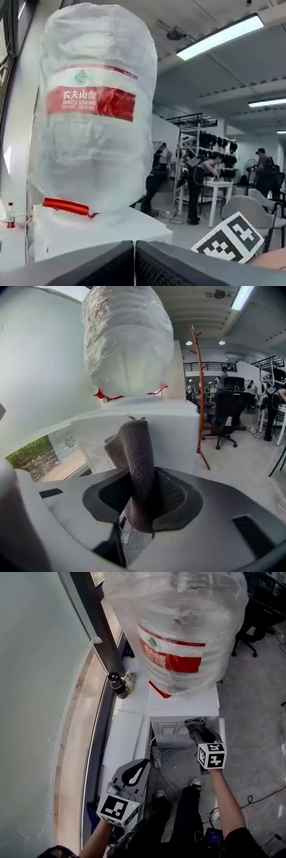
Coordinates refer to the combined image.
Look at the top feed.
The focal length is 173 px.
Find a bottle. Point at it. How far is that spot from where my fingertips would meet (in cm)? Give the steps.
Where the fingertips would meet: pixel (143, 235), depth ≈ 11.0 cm
Bottle: pixel (95, 119), depth ≈ 30.0 cm
Forward = object depth − fingertip depth = 30.0 − 11.0 = 19.0 cm
Right of the fingertips ≈ -7.1 cm
Down from the fingertips ≈ -11.8 cm
Straight-line distance = √(forward² + right² + down²) = √(19.0² + (-7.1)² + (-11.8)²) = 23.5 cm
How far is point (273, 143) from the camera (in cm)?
430.7
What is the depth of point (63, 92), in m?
0.306
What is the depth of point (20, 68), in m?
1.365
